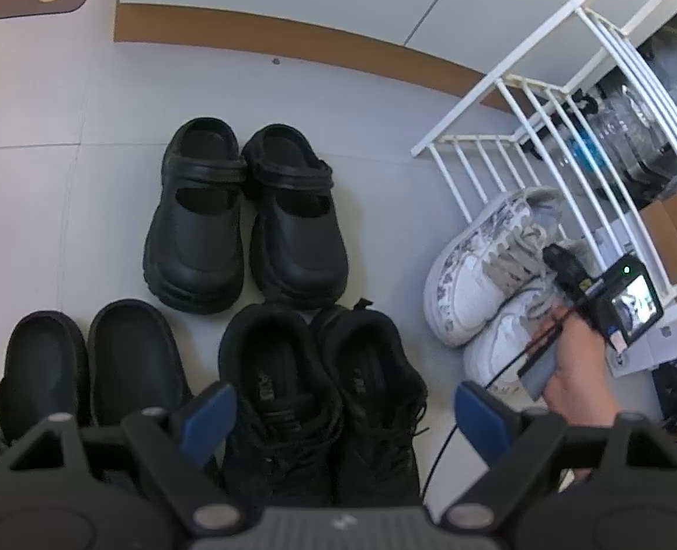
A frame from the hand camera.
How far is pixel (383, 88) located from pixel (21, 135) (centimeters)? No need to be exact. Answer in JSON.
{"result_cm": 63}

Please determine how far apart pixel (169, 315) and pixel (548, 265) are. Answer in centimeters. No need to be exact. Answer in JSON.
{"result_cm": 45}

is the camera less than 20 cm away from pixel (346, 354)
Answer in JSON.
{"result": false}

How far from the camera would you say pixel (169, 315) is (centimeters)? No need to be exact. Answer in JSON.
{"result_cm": 46}

